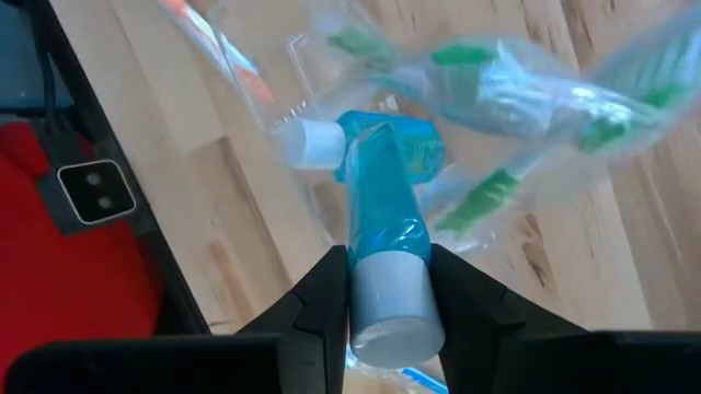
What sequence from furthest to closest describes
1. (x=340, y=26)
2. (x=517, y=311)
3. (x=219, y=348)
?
1. (x=340, y=26)
2. (x=517, y=311)
3. (x=219, y=348)

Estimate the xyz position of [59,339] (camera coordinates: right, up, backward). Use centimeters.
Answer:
(-36.9, -17.8, -43.5)

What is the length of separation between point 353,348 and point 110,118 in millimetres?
292

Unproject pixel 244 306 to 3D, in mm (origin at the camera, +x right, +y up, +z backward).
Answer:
(-92, -90, -289)

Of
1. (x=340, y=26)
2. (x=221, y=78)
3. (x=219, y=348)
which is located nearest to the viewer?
(x=219, y=348)

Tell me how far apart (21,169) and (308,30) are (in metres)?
0.49

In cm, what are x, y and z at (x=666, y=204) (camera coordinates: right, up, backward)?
(17.2, -0.4, -19.5)

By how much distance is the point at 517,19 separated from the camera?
0.627ft

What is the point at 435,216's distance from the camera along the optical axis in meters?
0.22

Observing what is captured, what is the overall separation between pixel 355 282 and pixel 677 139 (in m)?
0.20

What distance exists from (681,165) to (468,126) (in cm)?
11.4

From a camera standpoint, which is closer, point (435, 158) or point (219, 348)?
point (219, 348)

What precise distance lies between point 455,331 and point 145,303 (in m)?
0.58

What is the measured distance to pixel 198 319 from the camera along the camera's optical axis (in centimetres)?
30.7

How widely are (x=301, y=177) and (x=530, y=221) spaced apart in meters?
0.15

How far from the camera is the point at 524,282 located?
0.742 ft

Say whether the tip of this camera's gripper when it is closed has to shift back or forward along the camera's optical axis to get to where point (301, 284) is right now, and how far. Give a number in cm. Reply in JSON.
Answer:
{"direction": "back", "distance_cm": 3.2}

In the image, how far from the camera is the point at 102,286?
0.48 meters

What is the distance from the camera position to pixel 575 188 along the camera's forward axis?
0.672 feet

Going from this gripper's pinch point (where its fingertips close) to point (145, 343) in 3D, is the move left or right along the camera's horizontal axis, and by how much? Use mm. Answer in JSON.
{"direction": "left", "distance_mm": 31}

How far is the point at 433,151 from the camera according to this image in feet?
0.65

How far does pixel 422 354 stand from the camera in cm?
8.3

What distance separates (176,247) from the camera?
0.29 metres

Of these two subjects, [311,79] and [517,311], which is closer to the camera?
[517,311]

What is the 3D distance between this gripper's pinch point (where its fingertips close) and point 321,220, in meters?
0.15

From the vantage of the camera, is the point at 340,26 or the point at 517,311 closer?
the point at 517,311

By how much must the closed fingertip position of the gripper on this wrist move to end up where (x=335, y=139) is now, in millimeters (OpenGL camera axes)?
(-20, 44, -46)
